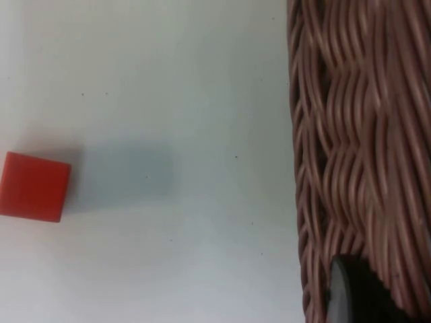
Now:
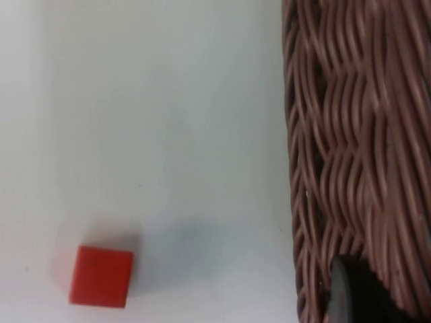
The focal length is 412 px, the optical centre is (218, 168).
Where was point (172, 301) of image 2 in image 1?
[113, 219]
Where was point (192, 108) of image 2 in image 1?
[147, 11]
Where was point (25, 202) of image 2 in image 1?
out of view
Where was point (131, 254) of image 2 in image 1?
[69, 166]
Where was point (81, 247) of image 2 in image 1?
[10, 153]
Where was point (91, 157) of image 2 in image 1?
[26, 53]
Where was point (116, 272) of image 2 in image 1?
[51, 184]
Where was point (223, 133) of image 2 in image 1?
[180, 45]
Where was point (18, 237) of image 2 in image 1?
out of view
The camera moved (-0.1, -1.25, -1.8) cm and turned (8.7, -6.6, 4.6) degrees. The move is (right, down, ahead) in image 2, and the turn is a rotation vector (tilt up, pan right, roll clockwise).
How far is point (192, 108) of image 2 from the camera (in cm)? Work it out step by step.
Match in image 1: (147, 11)
Lens distortion: small
With the camera's turn undone = (147, 11) rotated by (-8.7, 6.6, -4.6) degrees = (188, 85)
Disparity in y = 85 - 108 = -23 px
Pixels from centre = 85 - 168 = -83 px
Depth = (focal length * move down - pixels from centre * move ahead) / disparity = (412 * (-1.25) - (-83) * (-1.8)) / (-23) = (-515 - 149.4) / (-23) = -664.4 / (-23) = 28.9 cm
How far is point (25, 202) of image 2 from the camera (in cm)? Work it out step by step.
Match in image 1: out of view, so can't triangulate
Depth ≈ 24.2 cm
